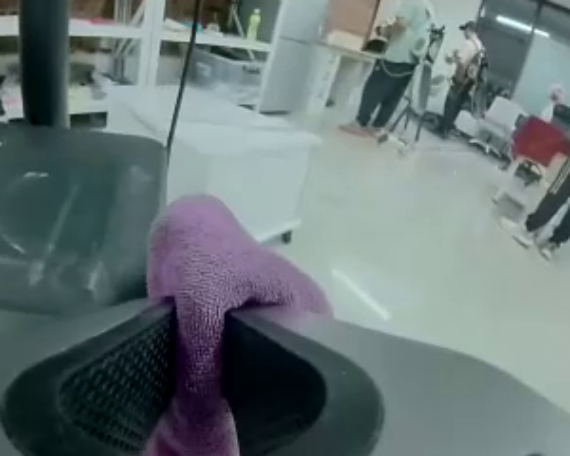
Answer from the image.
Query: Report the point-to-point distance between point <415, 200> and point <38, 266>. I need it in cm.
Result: 213.6 cm
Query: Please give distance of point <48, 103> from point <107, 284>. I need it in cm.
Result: 21.0 cm
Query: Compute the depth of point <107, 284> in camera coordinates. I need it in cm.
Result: 13.8 cm
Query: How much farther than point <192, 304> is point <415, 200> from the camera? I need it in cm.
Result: 188.8 cm
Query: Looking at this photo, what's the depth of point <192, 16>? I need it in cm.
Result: 181.9 cm
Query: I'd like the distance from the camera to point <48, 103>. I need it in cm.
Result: 19.9 cm
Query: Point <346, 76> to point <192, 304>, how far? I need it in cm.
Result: 372.2 cm
